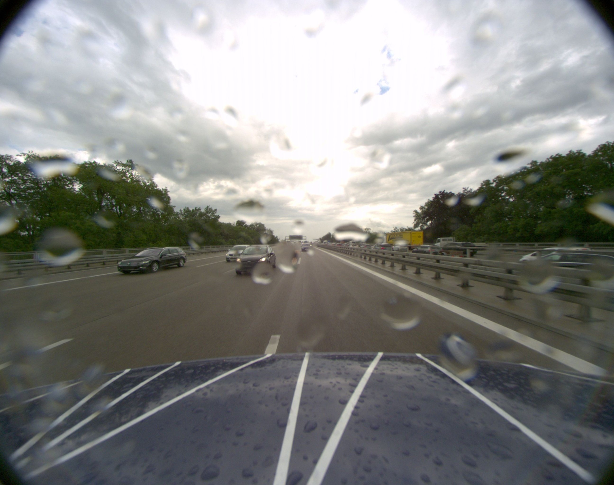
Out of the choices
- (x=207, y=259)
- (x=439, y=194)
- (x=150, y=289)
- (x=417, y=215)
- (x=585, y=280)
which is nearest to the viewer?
(x=585, y=280)

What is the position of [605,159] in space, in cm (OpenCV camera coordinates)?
(4120, -1181, 2990)

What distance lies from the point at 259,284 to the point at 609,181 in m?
49.8

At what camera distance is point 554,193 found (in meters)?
32.0

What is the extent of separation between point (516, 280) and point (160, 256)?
702 inches

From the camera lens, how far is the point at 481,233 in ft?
162

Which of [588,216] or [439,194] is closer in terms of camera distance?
[588,216]

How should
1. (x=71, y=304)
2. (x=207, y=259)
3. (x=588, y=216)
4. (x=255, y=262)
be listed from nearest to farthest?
1. (x=71, y=304)
2. (x=255, y=262)
3. (x=207, y=259)
4. (x=588, y=216)

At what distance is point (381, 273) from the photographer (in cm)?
1027

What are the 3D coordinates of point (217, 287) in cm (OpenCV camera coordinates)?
(-356, 165, 847)

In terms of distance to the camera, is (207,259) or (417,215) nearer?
(207,259)

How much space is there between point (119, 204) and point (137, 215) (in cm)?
263

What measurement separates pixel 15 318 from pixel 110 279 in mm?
6641

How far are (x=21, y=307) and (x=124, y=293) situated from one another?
2282 mm

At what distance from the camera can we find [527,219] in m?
36.6

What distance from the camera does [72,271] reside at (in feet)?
49.1

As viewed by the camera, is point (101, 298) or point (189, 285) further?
point (189, 285)

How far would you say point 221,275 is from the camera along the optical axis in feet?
37.8

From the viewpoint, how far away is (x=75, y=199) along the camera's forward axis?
95.3 ft

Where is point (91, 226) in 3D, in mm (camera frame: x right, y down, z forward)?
(-22710, -1923, 22542)

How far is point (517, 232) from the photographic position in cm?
4168

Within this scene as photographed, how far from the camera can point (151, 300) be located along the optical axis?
664 cm

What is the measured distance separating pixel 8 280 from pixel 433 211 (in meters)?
76.3
